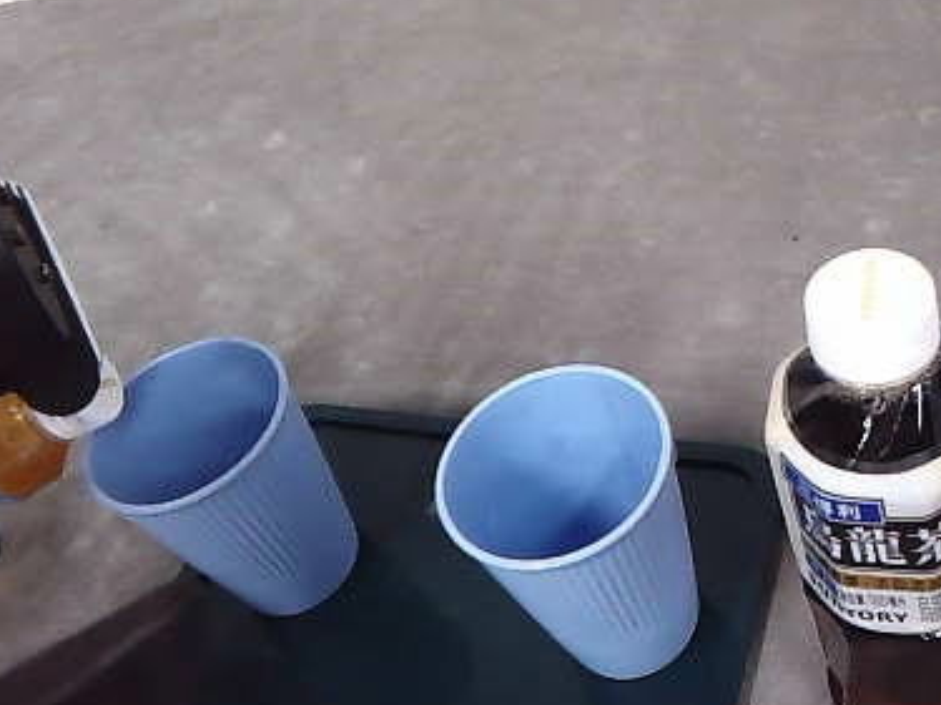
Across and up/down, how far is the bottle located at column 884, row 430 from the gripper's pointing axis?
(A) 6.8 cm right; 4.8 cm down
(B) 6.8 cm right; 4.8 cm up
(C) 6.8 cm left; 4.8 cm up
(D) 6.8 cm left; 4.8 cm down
(A)
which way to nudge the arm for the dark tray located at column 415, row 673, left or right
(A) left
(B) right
(A)
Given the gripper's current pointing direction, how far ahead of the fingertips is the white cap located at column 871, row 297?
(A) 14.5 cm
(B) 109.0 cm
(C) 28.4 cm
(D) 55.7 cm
(A)
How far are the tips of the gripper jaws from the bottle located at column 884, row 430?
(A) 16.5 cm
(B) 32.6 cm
(A)
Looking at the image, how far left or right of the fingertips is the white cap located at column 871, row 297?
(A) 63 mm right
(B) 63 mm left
(A)
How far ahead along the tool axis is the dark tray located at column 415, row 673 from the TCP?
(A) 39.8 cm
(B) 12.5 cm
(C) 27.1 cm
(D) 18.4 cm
(C)
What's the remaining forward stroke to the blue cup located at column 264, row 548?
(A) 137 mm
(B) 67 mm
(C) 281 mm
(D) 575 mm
(C)
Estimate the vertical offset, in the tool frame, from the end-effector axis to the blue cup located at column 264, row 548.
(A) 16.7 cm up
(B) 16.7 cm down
(B)
